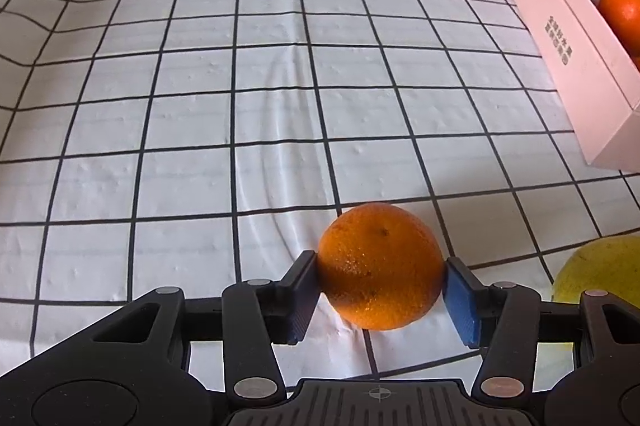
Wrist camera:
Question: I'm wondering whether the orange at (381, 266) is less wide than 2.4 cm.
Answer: no

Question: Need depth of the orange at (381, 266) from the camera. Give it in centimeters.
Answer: about 12.7 cm

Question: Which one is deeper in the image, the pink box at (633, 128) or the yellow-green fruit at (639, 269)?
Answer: the pink box

